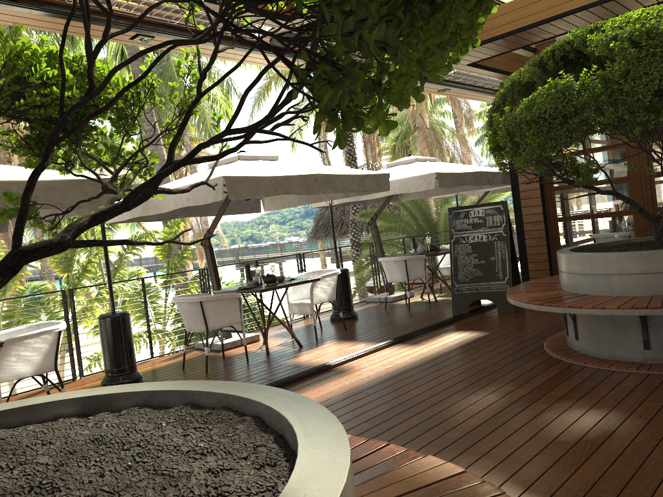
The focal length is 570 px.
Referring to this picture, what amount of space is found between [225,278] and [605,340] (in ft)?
188

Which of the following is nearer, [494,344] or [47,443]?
[47,443]

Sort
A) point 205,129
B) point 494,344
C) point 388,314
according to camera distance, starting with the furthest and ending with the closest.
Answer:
point 205,129
point 388,314
point 494,344

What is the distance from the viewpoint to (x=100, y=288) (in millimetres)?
12960

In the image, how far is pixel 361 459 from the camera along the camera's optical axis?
1.89m

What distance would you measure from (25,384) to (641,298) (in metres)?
16.9

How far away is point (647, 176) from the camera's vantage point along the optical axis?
24.3ft

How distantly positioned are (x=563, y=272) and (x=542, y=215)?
3.55 meters

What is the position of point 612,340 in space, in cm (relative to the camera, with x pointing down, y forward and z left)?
(80, 446, -218)

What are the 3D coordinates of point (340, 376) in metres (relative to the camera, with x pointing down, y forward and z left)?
(1.22, 5.01, -0.08)

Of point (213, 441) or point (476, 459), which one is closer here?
point (213, 441)

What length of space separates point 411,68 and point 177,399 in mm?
1401

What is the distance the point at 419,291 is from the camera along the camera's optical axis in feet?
33.8

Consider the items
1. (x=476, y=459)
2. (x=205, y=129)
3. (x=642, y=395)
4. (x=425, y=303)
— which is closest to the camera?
(x=476, y=459)

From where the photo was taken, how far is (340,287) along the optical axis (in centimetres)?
801

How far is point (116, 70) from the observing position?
4.28 feet

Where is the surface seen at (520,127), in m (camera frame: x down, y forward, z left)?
(-0.81, 4.23, -1.40)

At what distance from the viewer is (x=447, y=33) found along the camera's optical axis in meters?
0.79

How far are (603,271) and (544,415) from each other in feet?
4.88

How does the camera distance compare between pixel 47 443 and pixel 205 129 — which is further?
pixel 205 129

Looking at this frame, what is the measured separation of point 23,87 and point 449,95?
6.80m

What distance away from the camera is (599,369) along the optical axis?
14.2ft

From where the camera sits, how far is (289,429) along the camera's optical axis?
4.45 ft
